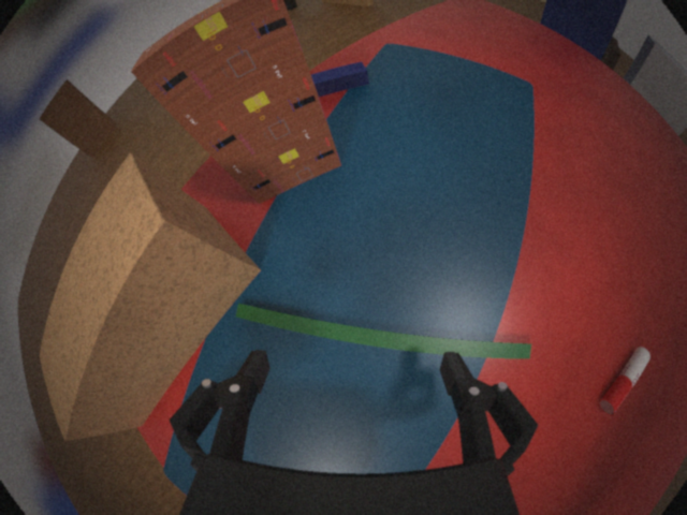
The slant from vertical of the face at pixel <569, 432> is 90°.
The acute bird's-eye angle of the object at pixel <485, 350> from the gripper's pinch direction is 9°.
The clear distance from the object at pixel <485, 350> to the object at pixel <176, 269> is 0.7 cm.
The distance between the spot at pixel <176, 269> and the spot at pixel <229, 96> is 10.8 cm.
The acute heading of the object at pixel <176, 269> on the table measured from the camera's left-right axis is 48°.
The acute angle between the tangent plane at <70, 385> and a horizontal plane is 0°.
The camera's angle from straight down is 19°.
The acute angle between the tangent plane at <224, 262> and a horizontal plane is 90°.
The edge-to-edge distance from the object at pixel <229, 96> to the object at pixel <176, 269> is 4.1 cm.
